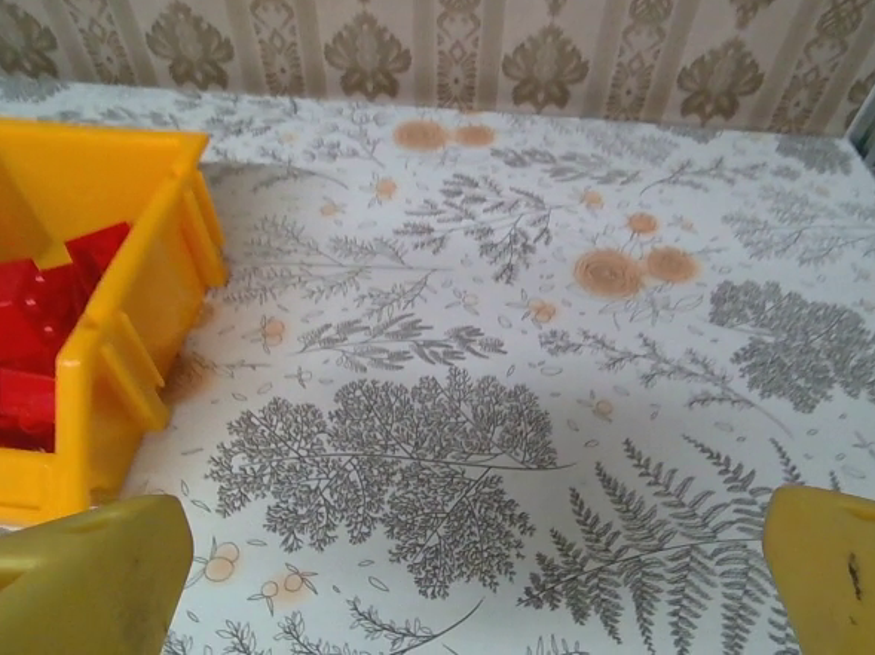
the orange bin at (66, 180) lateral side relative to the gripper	left
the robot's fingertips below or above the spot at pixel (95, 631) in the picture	above
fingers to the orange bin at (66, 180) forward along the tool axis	22.6 centimeters
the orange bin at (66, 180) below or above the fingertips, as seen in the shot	above
